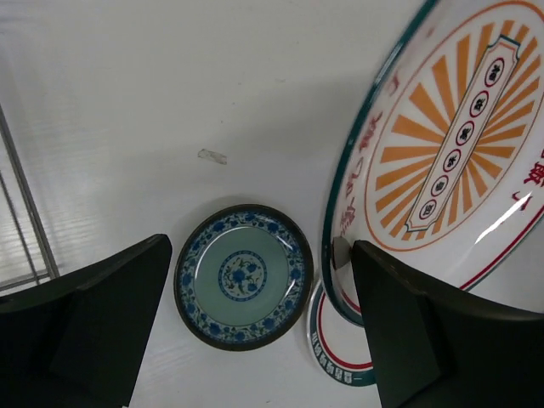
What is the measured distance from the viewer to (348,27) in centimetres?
40.5

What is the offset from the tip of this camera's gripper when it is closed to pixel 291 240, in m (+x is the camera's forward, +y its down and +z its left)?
(0.220, 0.021, -0.027)

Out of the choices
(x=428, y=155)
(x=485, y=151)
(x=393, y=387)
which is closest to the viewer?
(x=393, y=387)

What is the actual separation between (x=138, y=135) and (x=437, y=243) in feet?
0.878

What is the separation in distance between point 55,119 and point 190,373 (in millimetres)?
271

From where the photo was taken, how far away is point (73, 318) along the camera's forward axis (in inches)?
3.13

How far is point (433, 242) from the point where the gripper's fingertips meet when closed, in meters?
0.107

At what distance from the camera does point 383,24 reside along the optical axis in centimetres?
42.6

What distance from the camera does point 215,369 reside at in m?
0.346

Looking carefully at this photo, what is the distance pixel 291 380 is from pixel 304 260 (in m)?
0.140

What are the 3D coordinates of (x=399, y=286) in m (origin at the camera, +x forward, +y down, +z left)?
(0.091, 0.022, -0.035)

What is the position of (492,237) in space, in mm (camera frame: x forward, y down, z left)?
(210, 19, -140)

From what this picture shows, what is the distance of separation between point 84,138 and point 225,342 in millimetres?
235

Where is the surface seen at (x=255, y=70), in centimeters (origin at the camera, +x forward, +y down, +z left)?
(35.8, -14.7, 1.8)

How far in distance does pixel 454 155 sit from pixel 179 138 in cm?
24.8

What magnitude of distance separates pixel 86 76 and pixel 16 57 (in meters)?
0.051

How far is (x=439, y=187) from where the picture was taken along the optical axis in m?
0.169

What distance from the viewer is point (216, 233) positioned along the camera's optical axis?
1.111 ft

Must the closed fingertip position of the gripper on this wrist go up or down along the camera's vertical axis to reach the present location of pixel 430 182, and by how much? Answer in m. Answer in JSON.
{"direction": "up", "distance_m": 0.029}

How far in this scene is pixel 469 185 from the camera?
7.23 inches

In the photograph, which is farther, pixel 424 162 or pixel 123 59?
pixel 123 59

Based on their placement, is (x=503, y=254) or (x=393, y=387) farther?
(x=503, y=254)

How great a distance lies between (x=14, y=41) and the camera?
0.898 ft

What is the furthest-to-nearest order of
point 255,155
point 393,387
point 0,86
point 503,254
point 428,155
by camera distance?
1. point 255,155
2. point 0,86
3. point 503,254
4. point 428,155
5. point 393,387

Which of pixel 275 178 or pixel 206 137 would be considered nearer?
pixel 206 137

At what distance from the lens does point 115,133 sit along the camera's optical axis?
1.002 feet

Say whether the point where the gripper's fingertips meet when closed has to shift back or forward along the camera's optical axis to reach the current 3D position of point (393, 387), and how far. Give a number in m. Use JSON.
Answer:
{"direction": "back", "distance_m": 0.053}
